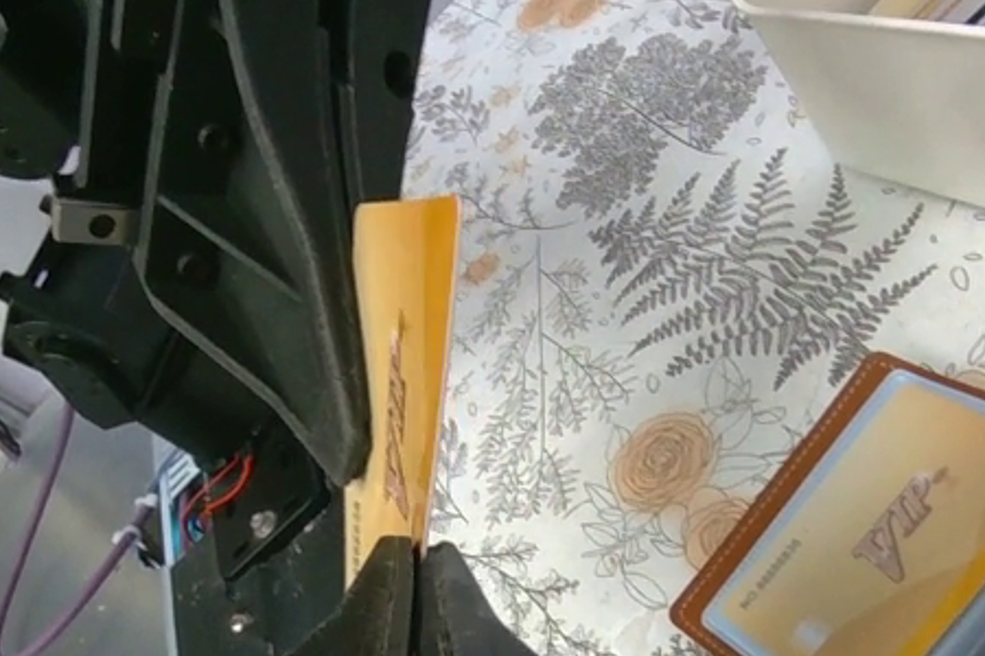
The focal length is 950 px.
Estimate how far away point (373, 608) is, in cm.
10.9
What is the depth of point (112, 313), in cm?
42.9
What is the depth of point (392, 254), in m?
0.155
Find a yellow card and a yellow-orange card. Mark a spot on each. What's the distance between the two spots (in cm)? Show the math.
Yellow card: pixel (406, 230), depth ≈ 14.8 cm
Yellow-orange card: pixel (940, 477), depth ≈ 24.8 cm
Offset across the image ≈ 14.5 cm
Depth offset = 24.8 - 14.8 = 10.0 cm
Straight-line distance = √(offset across the image² + depth offset²) = √(14.5² + 10.0²) = 17.6 cm
